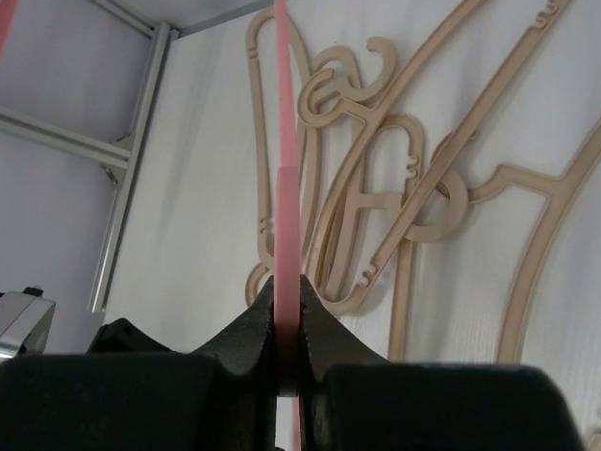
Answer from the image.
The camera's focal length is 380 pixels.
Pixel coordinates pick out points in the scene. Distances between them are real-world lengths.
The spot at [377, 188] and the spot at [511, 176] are 133 millimetres apart.
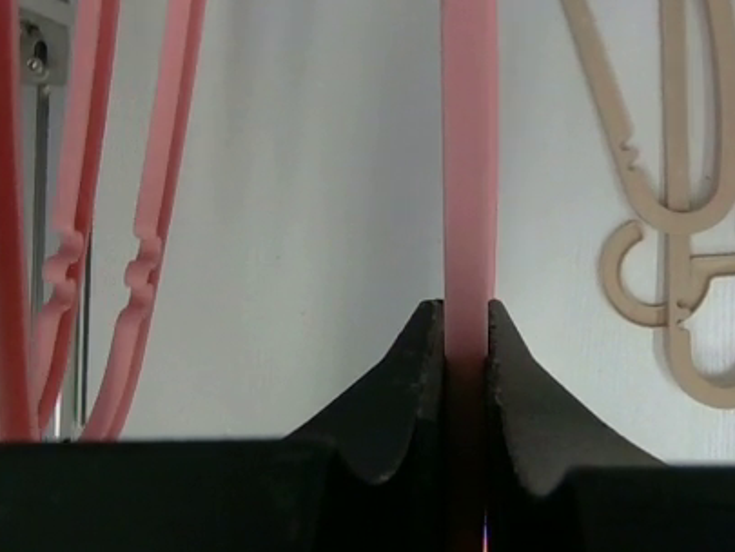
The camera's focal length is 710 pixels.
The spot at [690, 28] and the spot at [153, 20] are 385 millimetres apart.
